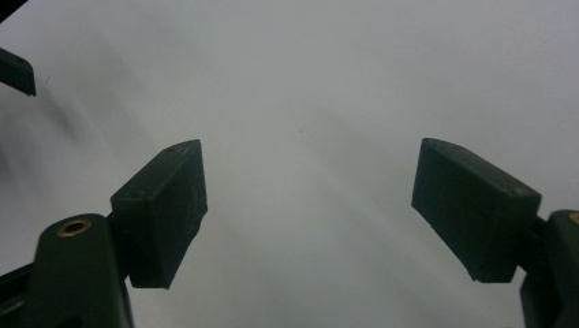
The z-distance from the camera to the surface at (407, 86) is twenty centimetres.
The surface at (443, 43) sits twenty centimetres from the camera.
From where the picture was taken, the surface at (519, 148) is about sixteen centimetres away.
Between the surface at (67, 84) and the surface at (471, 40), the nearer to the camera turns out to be the surface at (471, 40).
